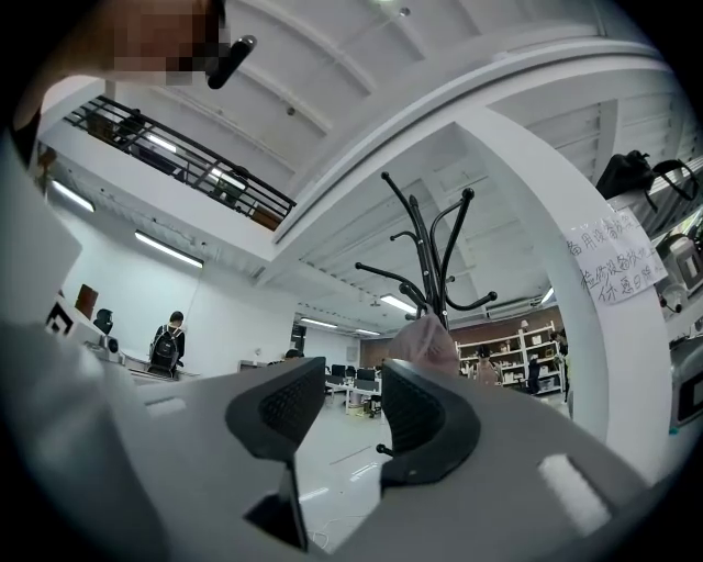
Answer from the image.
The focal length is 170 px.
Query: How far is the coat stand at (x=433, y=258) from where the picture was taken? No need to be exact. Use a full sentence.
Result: The depth of the coat stand at (x=433, y=258) is 0.4 metres.
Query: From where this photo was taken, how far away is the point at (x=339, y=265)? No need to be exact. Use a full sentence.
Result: From where the picture was taken, the point at (x=339, y=265) is about 2.5 metres away.
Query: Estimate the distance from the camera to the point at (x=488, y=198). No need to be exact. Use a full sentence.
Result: The point at (x=488, y=198) is at a depth of 1.2 metres.
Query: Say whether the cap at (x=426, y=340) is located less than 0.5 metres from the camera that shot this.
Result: Yes.
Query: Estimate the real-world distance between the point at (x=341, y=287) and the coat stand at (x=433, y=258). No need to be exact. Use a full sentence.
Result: The 3D distance between the point at (x=341, y=287) and the coat stand at (x=433, y=258) comes to 2.5 metres.
